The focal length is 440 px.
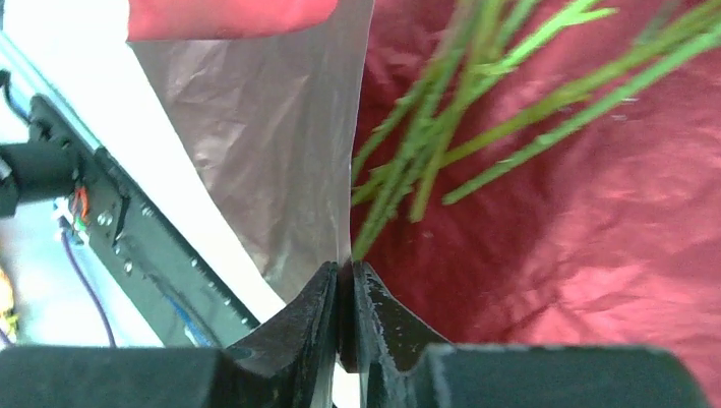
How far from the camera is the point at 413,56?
9.08 inches

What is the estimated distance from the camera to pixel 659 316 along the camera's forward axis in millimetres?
194

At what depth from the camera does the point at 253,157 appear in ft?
0.961

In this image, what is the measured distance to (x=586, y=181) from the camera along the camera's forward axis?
199 millimetres

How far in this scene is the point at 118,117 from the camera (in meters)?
0.411

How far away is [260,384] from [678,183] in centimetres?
20.1

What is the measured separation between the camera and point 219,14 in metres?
0.304

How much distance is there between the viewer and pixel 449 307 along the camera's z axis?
9.74 inches

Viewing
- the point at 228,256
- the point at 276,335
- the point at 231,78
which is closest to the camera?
the point at 276,335

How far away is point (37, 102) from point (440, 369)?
0.600 meters

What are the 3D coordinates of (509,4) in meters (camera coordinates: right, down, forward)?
(0.065, -0.088, 0.196)

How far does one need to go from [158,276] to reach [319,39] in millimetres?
292

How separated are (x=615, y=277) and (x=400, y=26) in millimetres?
161

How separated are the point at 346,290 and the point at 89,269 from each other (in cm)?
50.0

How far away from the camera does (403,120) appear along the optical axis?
0.233m

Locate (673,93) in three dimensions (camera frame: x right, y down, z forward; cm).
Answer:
(12.2, -4.3, 17.5)

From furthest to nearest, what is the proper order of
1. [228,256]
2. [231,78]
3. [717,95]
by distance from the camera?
[228,256] > [231,78] > [717,95]

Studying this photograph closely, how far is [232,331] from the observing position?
14.55 inches

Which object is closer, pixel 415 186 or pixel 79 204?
pixel 415 186

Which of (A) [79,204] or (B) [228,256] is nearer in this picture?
(B) [228,256]

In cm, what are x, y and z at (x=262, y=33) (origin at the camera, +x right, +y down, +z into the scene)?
(-6.3, -10.9, 28.1)

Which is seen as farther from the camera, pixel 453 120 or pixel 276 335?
pixel 453 120

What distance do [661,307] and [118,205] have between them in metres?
0.439
